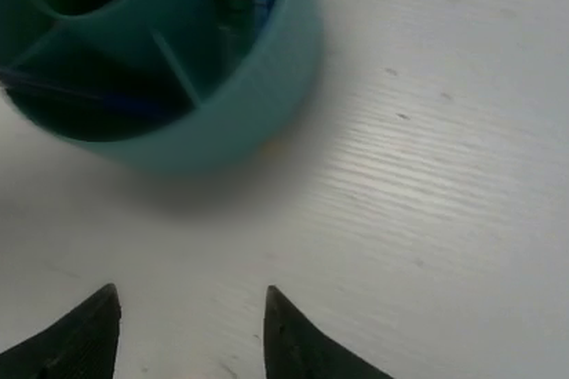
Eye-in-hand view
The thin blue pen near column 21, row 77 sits 0.150 m from the gripper's fingertips.
